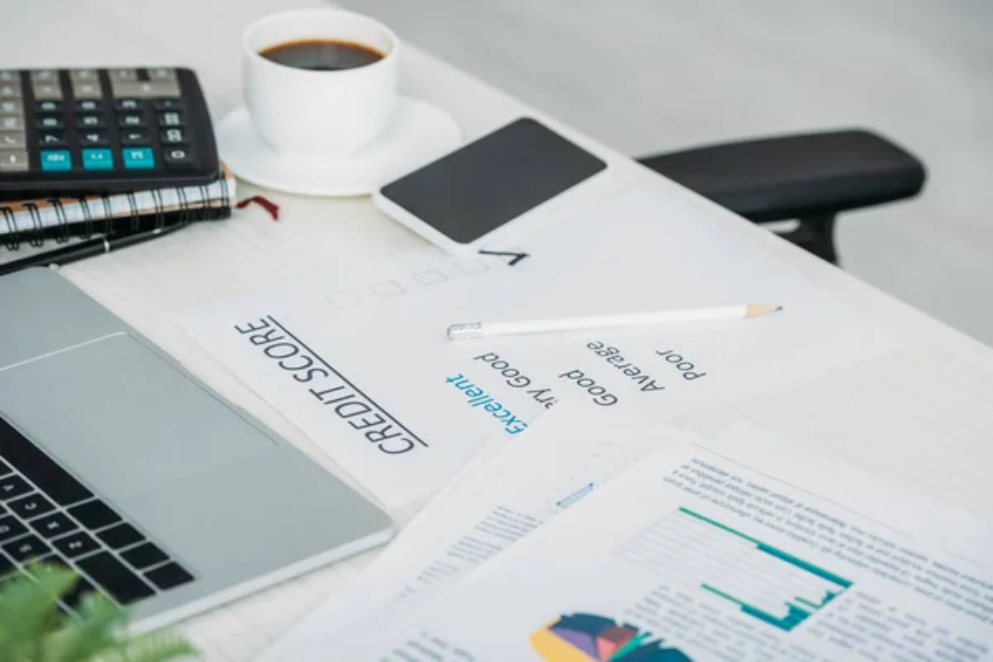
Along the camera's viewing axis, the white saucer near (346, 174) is 1.29 metres out.
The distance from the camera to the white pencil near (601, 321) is 1.19 metres.
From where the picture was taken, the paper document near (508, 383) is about 1.14 metres away.
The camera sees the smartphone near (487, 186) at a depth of 1.29 metres.
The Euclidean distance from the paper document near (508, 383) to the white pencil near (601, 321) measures 0.07 metres.
